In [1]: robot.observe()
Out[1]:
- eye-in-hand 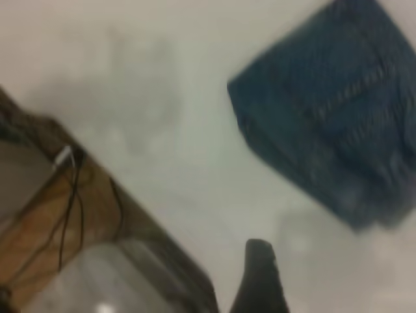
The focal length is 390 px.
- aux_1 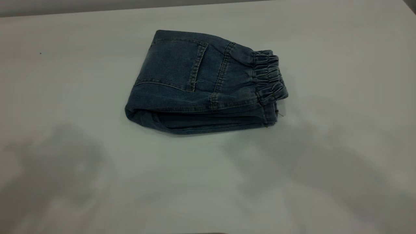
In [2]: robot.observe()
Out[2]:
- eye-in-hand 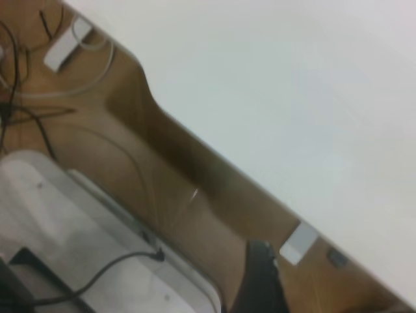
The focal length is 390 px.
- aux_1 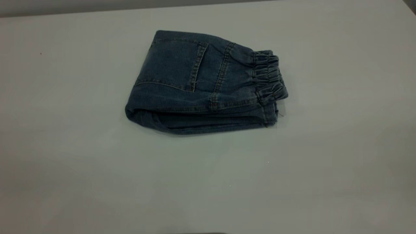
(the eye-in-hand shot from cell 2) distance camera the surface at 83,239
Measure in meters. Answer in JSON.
{"answer_m": 0.391}

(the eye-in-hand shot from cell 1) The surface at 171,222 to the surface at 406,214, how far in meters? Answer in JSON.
{"answer_m": 0.284}

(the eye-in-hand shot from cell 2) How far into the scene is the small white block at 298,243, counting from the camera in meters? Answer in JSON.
{"answer_m": 0.385}

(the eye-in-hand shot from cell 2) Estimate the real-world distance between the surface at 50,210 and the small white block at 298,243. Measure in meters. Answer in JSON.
{"answer_m": 0.247}

